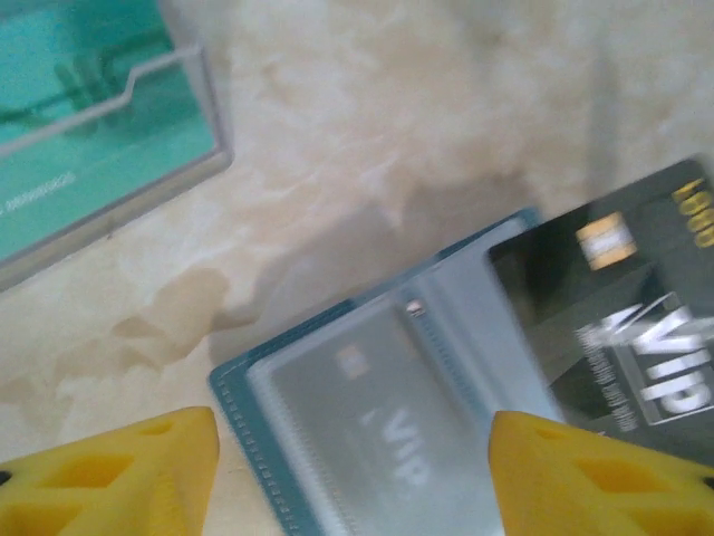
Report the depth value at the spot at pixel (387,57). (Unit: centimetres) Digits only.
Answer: 21
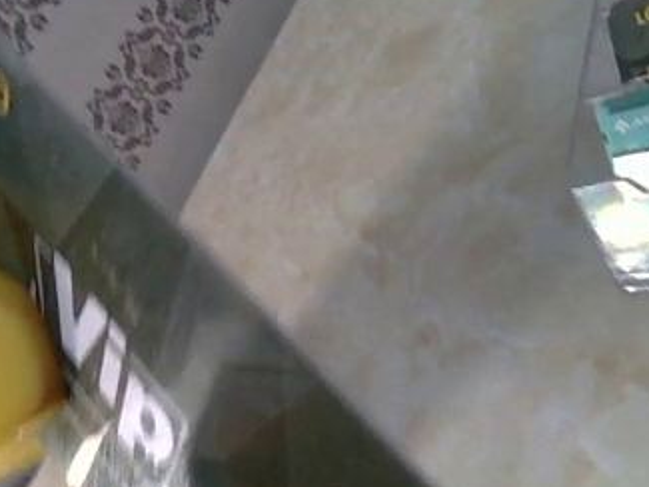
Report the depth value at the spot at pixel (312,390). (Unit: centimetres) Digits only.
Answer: 6
